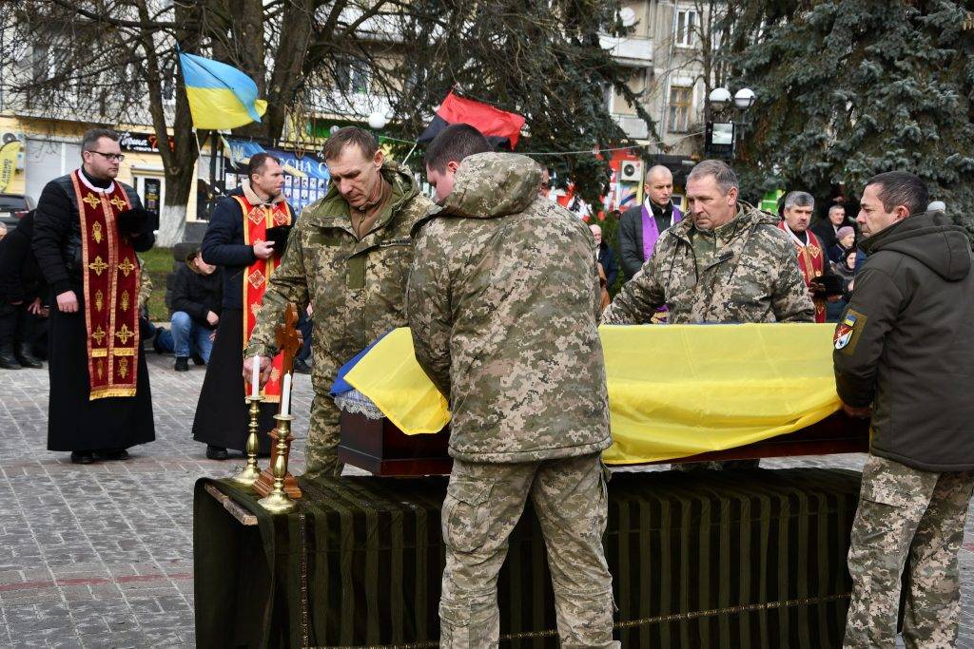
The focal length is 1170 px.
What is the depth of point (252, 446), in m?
4.367
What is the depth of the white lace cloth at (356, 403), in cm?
428.9
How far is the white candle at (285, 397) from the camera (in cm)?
415.2
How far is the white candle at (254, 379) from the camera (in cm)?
435.2
